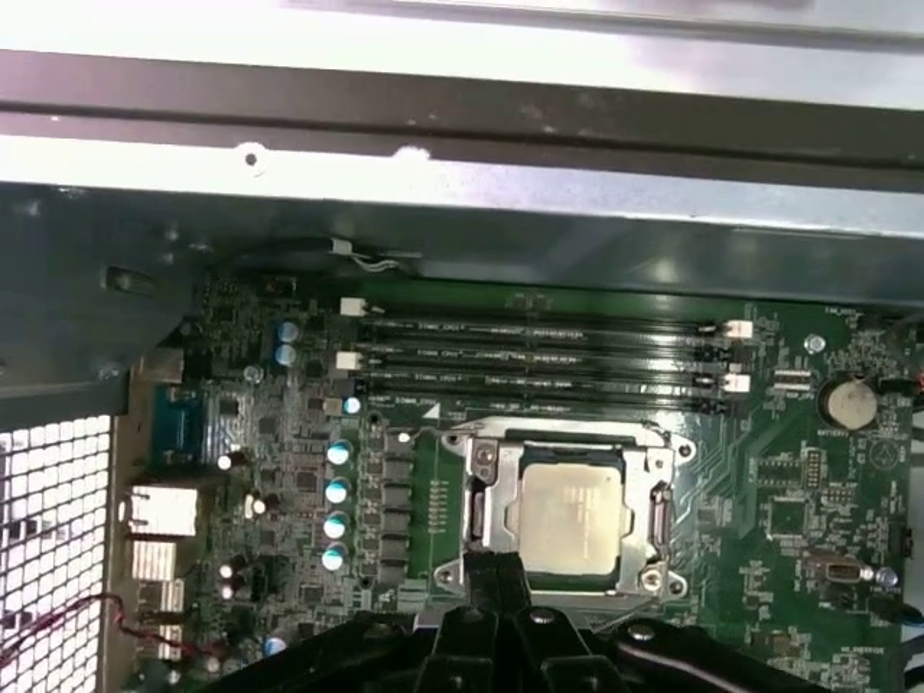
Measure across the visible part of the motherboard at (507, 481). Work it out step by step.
Physical size: about 29.9 cm
Endpoints: (152, 476), (907, 488)
Size in pixels = sqrt((907 - 152)^2 + (488 - 476)^2) = 755 px
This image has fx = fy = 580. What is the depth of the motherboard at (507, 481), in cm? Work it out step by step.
Depth = focal length * physical size / size in pixels = 580 * 29.9 / 755 = 23.0 cm
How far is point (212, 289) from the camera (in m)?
0.229
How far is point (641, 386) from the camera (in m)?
0.230
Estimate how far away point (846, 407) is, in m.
0.228
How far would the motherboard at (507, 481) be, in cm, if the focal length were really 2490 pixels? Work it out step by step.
Depth = focal length * physical size / size in pixels = 2490 * 29.9 / 755 = 98.6 cm
